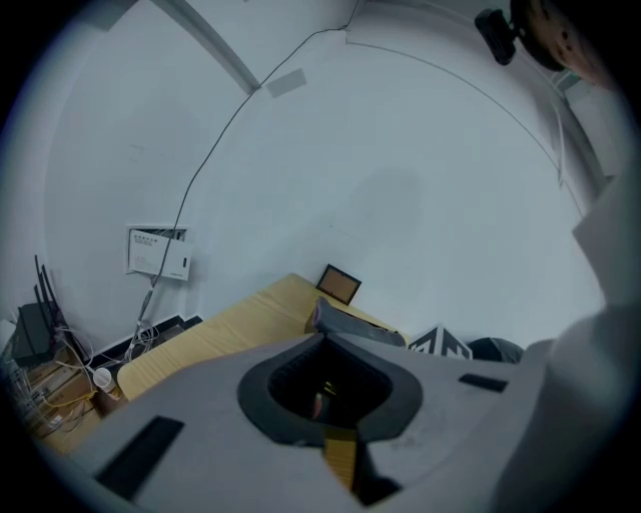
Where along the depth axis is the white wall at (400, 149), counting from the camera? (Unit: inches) 19.4 inches
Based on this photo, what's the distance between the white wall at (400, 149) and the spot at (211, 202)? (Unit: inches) 36.2 inches
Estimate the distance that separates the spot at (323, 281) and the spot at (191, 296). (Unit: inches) 33.0 inches
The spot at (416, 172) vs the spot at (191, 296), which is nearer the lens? the spot at (416, 172)
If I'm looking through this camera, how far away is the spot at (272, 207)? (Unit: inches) 24.4 inches
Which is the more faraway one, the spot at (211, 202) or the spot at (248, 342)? the spot at (211, 202)
